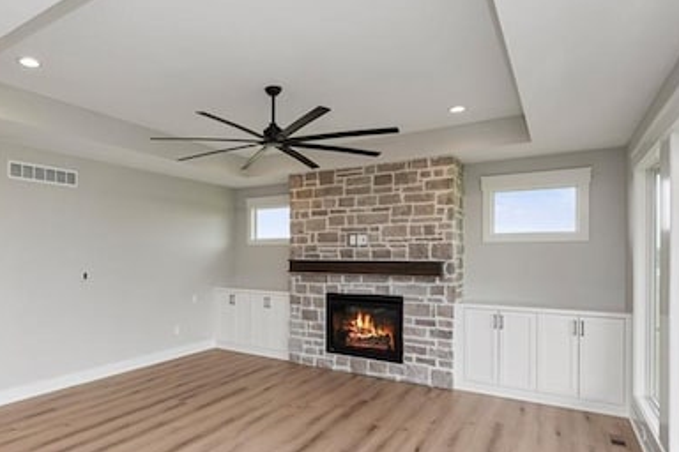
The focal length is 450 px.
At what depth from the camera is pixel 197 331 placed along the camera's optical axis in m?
6.63

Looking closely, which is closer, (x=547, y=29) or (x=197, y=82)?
(x=547, y=29)

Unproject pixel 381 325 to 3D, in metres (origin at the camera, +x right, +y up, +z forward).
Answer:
(0.46, -1.29, 5.91)

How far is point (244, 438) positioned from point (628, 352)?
12.2 ft

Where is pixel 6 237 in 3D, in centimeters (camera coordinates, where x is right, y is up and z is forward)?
(-343, -11, 406)

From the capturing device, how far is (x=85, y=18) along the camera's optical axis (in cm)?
249

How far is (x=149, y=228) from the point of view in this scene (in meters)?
5.84

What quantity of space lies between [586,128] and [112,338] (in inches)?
216

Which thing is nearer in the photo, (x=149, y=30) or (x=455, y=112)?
(x=149, y=30)

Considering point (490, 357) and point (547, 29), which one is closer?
point (547, 29)

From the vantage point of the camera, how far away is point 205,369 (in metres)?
5.60

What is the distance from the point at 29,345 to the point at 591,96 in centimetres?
550

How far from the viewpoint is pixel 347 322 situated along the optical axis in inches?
240

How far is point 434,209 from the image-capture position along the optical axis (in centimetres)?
566

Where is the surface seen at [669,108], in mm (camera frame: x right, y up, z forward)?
(1997, 717, 3397)

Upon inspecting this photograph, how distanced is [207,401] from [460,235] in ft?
11.7

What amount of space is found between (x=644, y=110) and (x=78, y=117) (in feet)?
15.9

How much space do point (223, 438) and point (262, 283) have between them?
3.86 metres

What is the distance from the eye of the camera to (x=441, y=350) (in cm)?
552

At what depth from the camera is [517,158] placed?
5.81 meters

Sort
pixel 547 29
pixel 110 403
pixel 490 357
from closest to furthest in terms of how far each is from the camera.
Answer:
1. pixel 547 29
2. pixel 110 403
3. pixel 490 357

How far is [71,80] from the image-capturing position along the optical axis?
336 centimetres

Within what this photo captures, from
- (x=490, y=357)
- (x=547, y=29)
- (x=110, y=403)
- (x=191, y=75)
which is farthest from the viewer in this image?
(x=490, y=357)
